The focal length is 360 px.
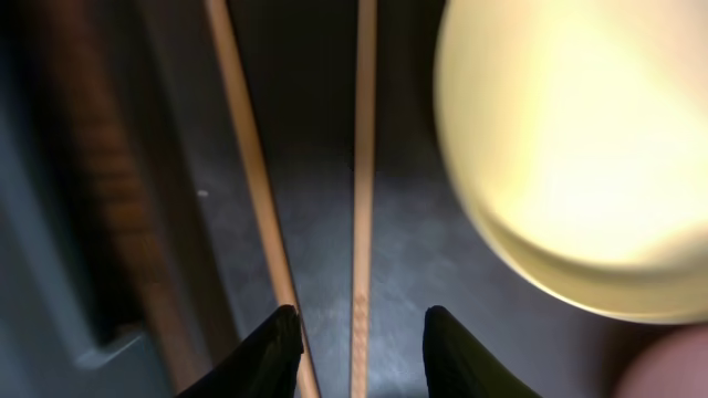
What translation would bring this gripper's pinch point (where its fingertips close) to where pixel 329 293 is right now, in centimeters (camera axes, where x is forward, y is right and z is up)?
(6.5, -1.1, -0.8)

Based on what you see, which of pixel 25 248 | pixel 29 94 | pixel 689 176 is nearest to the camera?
pixel 25 248

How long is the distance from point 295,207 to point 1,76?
11.2 cm

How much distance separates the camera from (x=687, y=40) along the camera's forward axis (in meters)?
0.146

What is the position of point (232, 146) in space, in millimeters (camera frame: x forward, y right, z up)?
(147, -51, 22)

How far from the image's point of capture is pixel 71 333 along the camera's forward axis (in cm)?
12.0

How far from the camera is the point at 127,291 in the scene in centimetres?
15.4

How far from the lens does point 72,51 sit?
0.137m

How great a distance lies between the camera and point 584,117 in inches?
5.92

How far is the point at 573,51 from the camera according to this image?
14.6 cm

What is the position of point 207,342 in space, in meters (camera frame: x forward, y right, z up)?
(0.160, -0.067, -0.064)

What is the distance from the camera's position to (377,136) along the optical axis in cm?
14.9

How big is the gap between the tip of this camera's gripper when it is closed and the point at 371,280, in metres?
0.065

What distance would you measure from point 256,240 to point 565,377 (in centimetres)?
16.1

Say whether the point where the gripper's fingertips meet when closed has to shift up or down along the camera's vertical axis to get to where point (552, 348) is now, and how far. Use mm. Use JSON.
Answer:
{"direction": "down", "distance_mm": 37}

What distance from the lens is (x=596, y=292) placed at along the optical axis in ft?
0.503

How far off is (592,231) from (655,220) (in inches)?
1.15

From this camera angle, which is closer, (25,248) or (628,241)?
(25,248)

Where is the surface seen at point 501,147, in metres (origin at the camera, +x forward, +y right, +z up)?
(0.150, 0.061, 0.022)

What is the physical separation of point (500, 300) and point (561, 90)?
95 mm

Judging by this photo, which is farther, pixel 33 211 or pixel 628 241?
pixel 628 241

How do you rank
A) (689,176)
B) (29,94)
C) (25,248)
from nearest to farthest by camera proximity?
(25,248)
(29,94)
(689,176)

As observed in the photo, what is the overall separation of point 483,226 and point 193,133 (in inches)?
4.91

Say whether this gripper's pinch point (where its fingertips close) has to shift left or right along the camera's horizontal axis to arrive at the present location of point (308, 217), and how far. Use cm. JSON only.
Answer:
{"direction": "left", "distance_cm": 2.0}

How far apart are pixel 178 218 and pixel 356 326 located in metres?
0.091

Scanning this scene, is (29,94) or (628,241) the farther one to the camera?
(628,241)

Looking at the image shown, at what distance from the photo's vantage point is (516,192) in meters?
0.153
